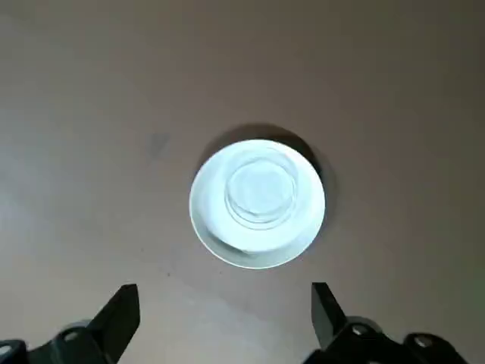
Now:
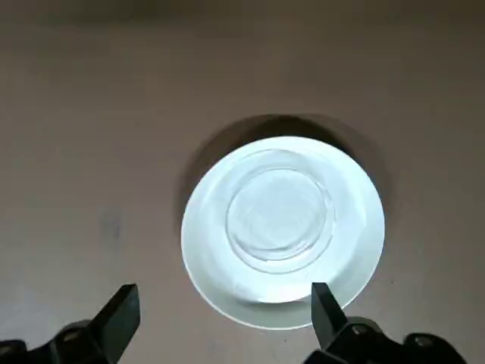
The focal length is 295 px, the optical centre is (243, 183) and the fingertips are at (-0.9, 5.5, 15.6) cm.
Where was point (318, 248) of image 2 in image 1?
[274, 223]
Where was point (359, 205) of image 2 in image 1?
[311, 209]
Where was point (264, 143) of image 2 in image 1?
[272, 144]
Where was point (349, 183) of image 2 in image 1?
[312, 191]
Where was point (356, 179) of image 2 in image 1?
[316, 191]
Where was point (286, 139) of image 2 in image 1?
[286, 147]
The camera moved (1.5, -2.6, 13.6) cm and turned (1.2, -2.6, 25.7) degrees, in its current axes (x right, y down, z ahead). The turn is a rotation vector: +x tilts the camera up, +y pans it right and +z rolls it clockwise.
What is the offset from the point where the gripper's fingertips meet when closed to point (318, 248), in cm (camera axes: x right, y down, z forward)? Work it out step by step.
In image 1: (274, 223)
Lens distortion: small
With the camera's turn undone = (274, 223) rotated by (-1.2, 2.6, -25.7) degrees = (303, 209)
Parallax in y = 209 - 248 = -39 px
Pixels from centre = 209 - 183 = 26 px
Depth = (focal length * move down - pixels from centre * move ahead) / parallax = (295 * (-2.6) - 26 * 13.6) / (-39) = (-767 - 353.6) / (-39) = -1120.6 / (-39) = 28.7 cm
Right of the camera = (x - centre x) * depth / focal length = (318 - 243) * 28.7 / 295 = 7.3 cm
Down from the camera = (y - centre y) * depth / focal length = (248 - 183) * 28.7 / 295 = 6.3 cm
From the fingertips = (right, down, depth) - fingertips = (7.3, 6.3, 28.7) - (-0.9, 5.5, 15.6) = (8.2, 0.8, 13.1) cm
If I closed now, would that point be between the fingertips? no
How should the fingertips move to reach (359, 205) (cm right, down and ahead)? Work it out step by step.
In image 1: (311, 209)
Lens distortion: small
With the camera's turn undone = (311, 209) rotated by (-1.2, 2.6, -25.7) degrees = (331, 180)
Parallax in x = 331 - 359 = -28 px
Pixels from centre = 331 - 243 = 88 px
Depth = (focal length * move right - pixels from centre * move ahead) / parallax = (295 * 1.5 - 88 * 13.6) / (-28) = (442.5 - 1196.8) / (-28) = -754.3 / (-28) = 26.9 cm
Right of the camera = (x - centre x) * depth / focal length = (359 - 243) * 26.9 / 295 = 10.6 cm
Down from the camera = (y - centre y) * depth / focal length = (205 - 183) * 26.9 / 295 = 2.0 cm
From the fingertips = (right, down, depth) - fingertips = (10.6, 2.0, 26.9) - (-0.9, 5.5, 15.6) = (11.5, -3.5, 11.3) cm
If I closed now, would that point be between the fingertips? no
